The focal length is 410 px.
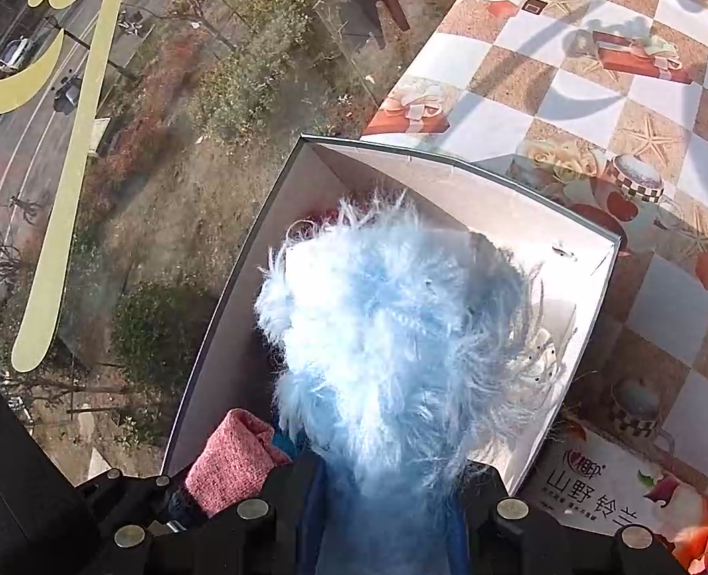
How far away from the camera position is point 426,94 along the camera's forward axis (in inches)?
13.17

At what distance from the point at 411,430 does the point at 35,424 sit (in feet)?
7.03

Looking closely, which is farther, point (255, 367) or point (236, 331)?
point (255, 367)

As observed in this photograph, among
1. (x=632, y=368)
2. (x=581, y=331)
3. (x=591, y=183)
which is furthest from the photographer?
(x=591, y=183)

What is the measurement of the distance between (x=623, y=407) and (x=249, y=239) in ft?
0.90

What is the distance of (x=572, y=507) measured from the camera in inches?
7.10

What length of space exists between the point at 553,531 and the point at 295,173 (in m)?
0.24

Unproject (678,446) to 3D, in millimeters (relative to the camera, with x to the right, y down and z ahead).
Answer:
(230, 108, 210)

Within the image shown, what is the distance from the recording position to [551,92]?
0.29 meters

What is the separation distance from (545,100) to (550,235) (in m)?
0.15

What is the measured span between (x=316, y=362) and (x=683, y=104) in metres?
0.37

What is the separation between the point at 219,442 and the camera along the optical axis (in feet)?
0.55

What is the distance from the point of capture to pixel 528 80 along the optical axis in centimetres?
30.4

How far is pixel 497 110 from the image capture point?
30.9 centimetres

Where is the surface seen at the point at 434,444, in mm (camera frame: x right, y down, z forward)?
(19, 37, 91)

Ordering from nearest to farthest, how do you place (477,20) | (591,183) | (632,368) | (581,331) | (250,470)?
1. (250,470)
2. (581,331)
3. (632,368)
4. (591,183)
5. (477,20)

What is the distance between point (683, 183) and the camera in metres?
0.24

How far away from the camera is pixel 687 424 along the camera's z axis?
0.21 m

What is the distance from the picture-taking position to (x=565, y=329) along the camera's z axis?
0.26 meters

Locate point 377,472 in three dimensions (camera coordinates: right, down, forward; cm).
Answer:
(0.5, 4.4, 9.1)

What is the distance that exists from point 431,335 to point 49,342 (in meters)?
0.33

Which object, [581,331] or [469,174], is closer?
[581,331]
